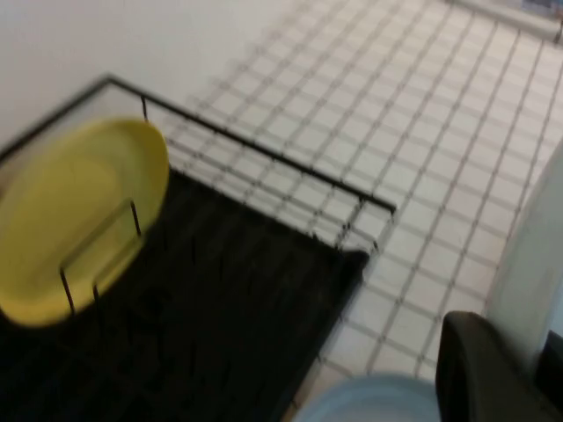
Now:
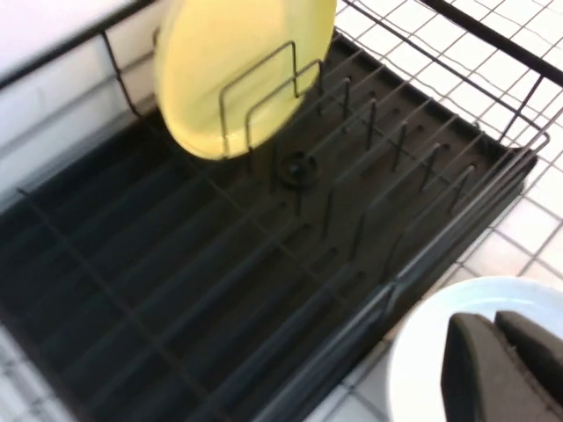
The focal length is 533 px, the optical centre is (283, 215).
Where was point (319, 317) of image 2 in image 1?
out of view
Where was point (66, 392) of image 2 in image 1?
out of view
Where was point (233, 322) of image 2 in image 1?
out of view
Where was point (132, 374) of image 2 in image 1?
out of view
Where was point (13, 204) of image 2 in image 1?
out of view
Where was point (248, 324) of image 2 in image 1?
out of view
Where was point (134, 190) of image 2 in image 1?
out of view
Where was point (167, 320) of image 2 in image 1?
out of view
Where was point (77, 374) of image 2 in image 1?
out of view
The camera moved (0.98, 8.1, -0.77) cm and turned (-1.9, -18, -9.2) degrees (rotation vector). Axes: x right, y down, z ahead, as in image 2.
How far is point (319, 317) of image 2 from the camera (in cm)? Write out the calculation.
Same point in image 1: out of view, so can't triangulate
Depth by eye: about 40.4 cm
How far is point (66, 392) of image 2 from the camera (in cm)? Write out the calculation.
Same point in image 1: out of view, so can't triangulate
Depth by eye: about 38.7 cm
